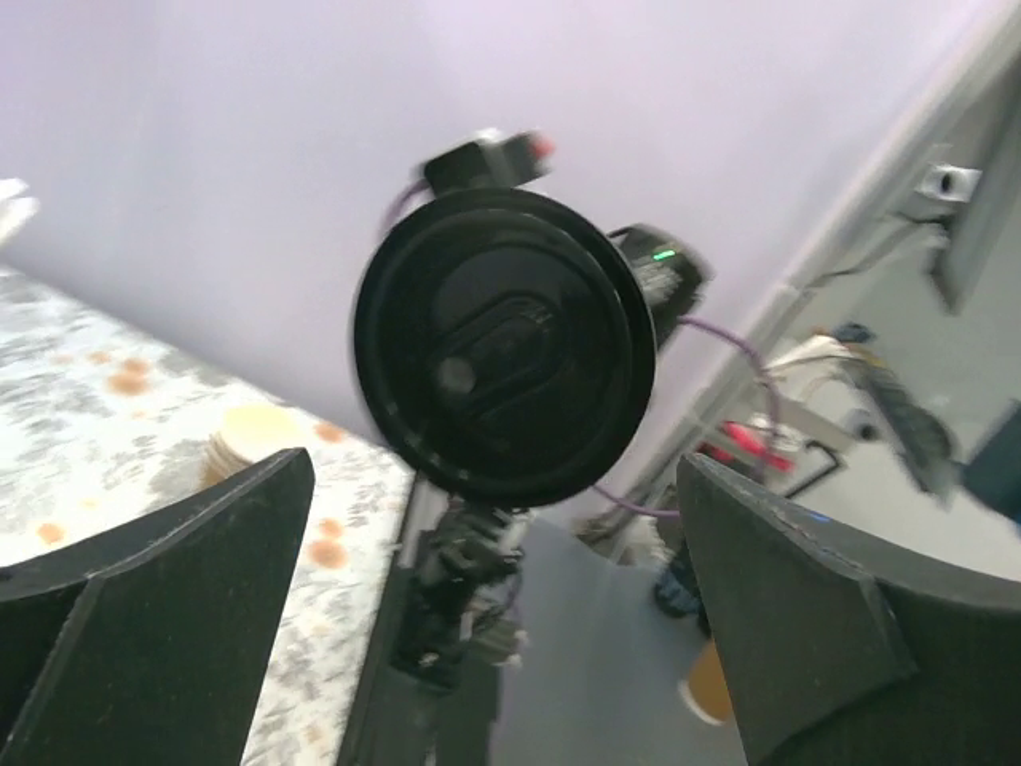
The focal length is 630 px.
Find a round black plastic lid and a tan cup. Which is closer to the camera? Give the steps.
Round black plastic lid: pixel (504, 347), depth ≈ 17.5 cm
Tan cup: pixel (704, 690), depth ≈ 74.6 cm
Depths: 17.5 < 74.6
Closer to the camera: round black plastic lid
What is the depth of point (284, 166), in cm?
75.5
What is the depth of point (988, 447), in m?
2.20
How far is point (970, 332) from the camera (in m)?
2.77
